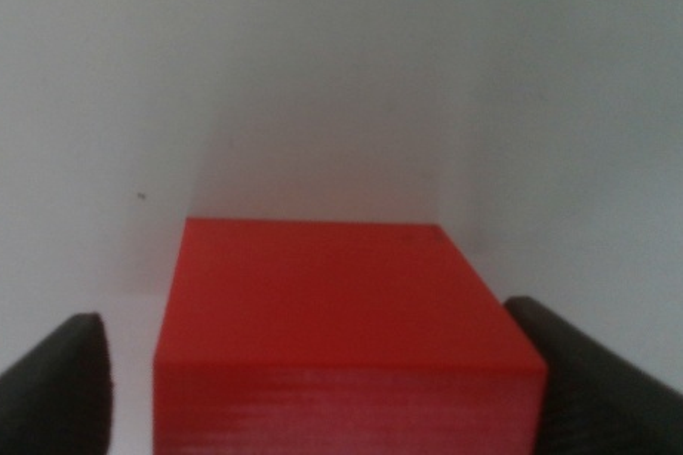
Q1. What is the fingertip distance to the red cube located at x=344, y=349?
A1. approximately 2 centimeters

